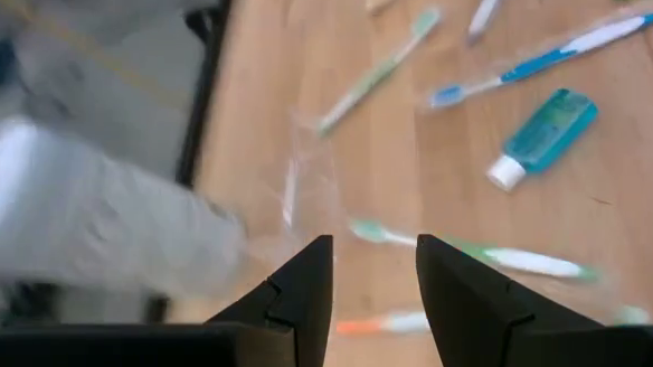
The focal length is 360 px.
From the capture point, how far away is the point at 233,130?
462mm

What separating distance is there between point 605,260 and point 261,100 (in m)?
0.383

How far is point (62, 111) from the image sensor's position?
8.954 feet

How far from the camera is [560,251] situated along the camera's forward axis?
0.804ft

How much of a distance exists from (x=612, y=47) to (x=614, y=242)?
158mm

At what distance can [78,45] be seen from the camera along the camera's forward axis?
9.889 feet

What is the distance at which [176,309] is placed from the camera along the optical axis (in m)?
0.399

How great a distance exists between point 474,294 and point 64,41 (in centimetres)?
406.5

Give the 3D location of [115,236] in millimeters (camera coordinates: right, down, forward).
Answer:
(-156, 40, 273)

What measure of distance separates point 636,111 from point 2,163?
42.7cm

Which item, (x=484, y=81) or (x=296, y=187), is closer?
(x=484, y=81)

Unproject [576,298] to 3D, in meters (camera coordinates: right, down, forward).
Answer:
(0.165, 0.076, 0.231)

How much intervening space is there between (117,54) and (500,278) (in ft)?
10.247

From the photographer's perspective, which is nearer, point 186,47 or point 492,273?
point 492,273

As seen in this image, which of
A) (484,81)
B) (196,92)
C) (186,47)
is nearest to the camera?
(484,81)

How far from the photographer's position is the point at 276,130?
0.425 m

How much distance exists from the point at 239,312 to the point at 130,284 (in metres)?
0.307

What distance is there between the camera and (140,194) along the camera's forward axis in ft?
0.957

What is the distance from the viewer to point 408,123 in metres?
0.343

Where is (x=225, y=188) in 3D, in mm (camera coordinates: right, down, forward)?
(-119, 6, 431)

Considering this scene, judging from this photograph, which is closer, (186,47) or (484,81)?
(484,81)

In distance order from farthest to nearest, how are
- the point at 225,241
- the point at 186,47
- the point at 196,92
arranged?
the point at 186,47 → the point at 196,92 → the point at 225,241

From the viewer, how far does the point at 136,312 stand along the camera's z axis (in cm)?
40.9
